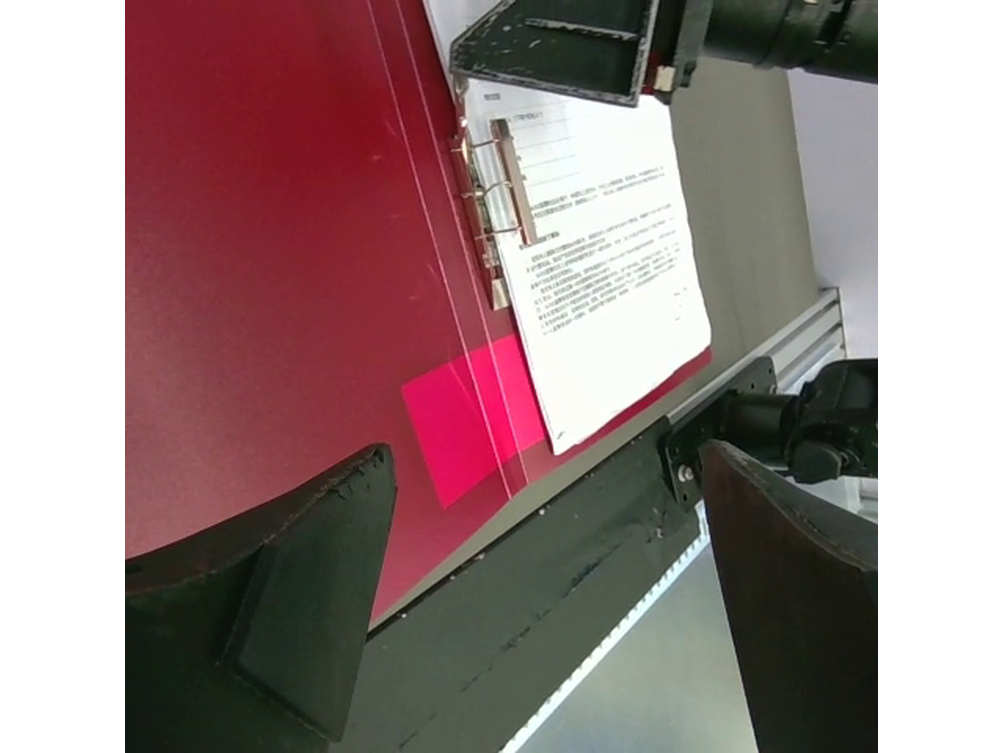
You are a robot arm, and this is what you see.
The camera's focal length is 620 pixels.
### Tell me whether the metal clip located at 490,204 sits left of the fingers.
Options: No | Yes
Yes

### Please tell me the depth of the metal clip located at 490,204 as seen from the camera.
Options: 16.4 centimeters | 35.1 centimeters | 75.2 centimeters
35.1 centimeters

